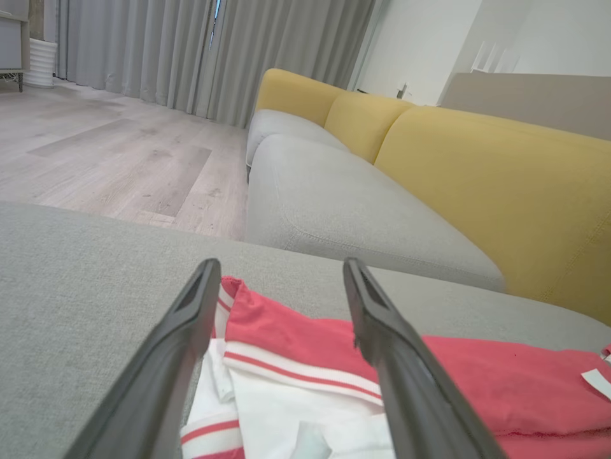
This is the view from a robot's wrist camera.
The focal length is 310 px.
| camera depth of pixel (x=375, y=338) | 8cm |
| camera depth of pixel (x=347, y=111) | 223cm |
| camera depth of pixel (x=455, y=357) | 26cm |
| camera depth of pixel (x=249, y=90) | 336cm |
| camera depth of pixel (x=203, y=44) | 311cm |
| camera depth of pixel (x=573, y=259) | 67cm |
